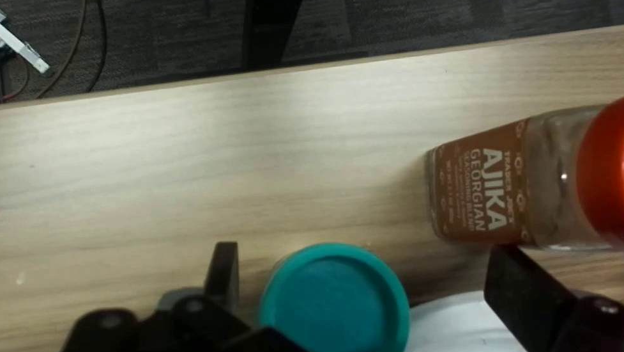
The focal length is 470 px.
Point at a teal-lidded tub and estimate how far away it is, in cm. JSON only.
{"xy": [338, 304], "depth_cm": 15.8}
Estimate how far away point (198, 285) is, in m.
0.203
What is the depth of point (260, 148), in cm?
20.8
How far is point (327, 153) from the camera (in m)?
0.211
